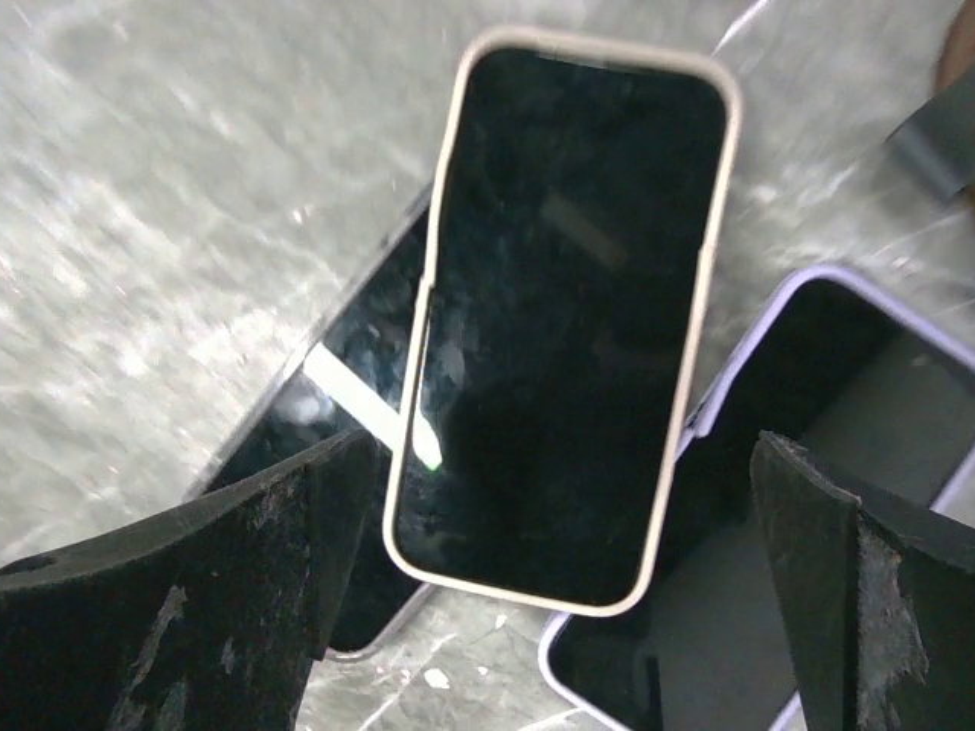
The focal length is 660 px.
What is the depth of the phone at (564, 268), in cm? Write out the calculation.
Actual span ~ 15.5 cm
Edge pixels: (502, 597), (607, 42)
Apparent span = sqrt((607 - 502)**2 + (597 - 42)**2) = 565 px
Depth = focal length * actual span / apparent span = 660 * 15.5 / 565 = 18.1 cm
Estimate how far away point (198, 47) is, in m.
0.195
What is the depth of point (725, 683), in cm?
19.8
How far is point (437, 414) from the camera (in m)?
0.185
